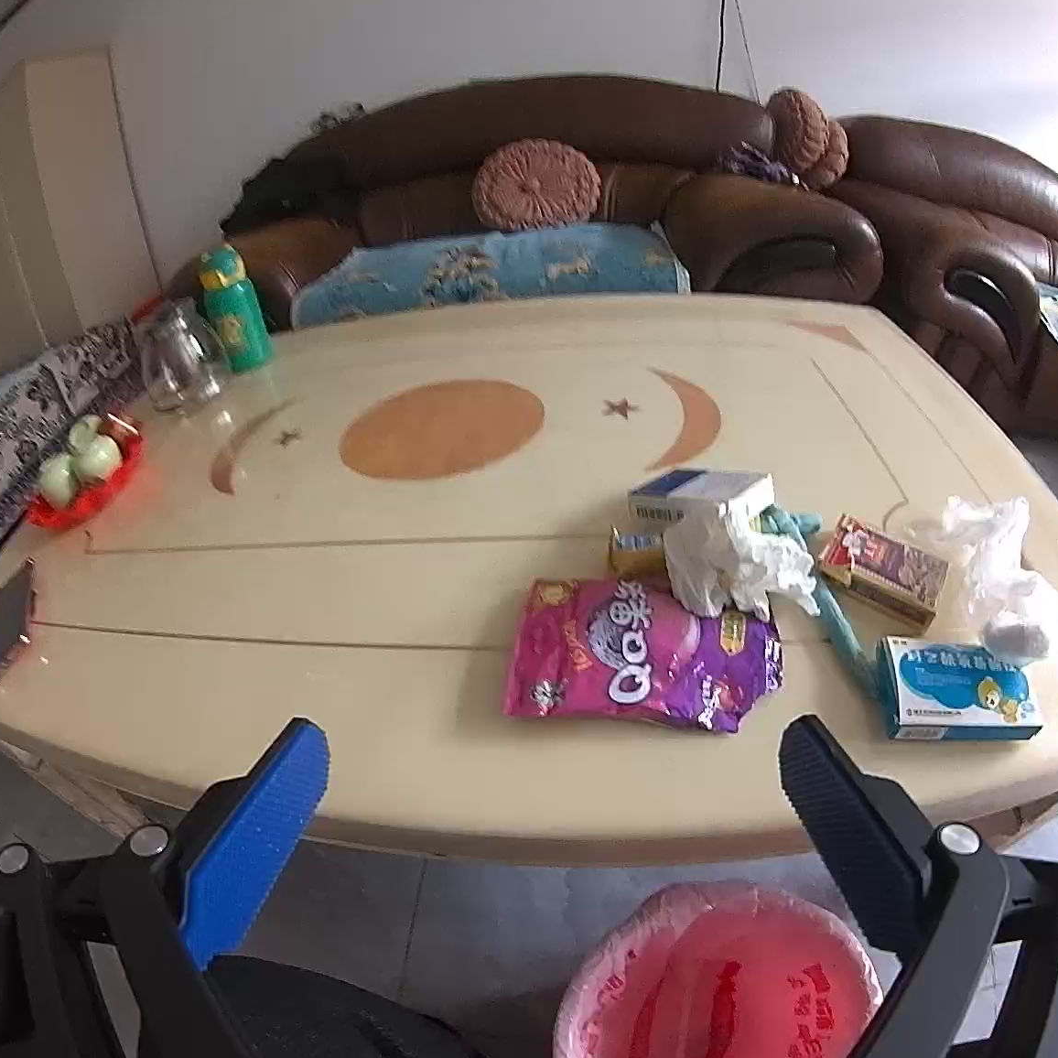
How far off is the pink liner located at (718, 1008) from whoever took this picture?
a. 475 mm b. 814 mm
a

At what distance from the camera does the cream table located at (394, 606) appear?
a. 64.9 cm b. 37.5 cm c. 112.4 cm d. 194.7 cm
b

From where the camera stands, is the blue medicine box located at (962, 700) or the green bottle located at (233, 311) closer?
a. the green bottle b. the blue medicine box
b

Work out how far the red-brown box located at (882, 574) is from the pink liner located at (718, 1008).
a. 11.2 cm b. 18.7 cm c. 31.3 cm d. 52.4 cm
d

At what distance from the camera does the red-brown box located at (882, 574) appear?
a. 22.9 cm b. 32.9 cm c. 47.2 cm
b

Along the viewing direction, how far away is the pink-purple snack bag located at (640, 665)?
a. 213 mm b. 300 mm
b

